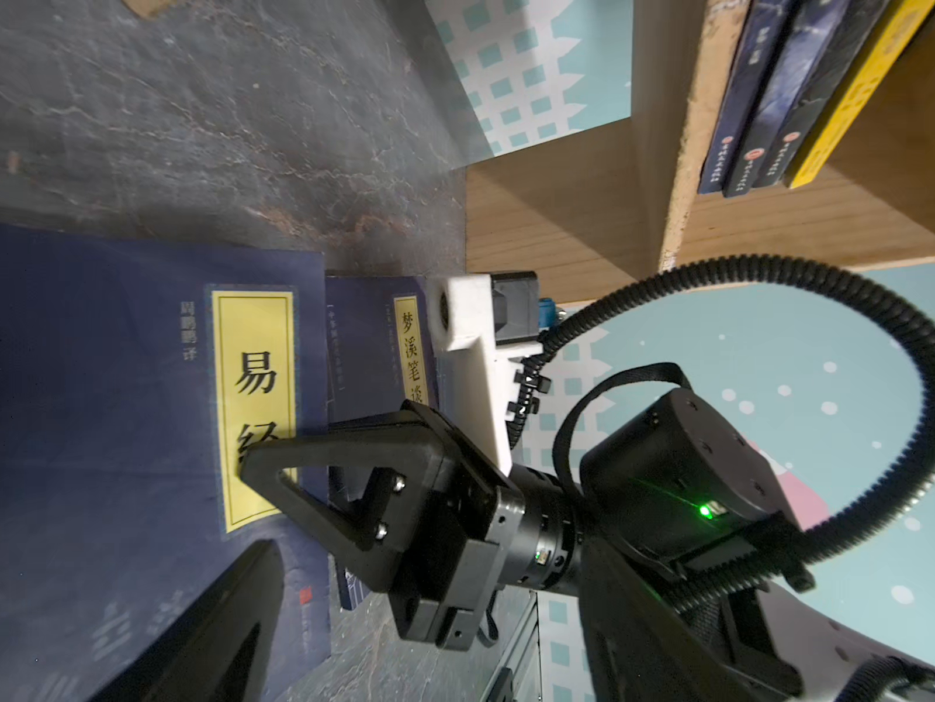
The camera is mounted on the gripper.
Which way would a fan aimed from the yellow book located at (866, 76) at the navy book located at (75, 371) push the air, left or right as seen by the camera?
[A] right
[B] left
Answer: B
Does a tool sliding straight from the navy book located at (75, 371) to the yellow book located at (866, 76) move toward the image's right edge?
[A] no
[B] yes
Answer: B
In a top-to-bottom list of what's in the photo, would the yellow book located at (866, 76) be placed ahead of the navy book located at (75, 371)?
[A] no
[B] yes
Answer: B
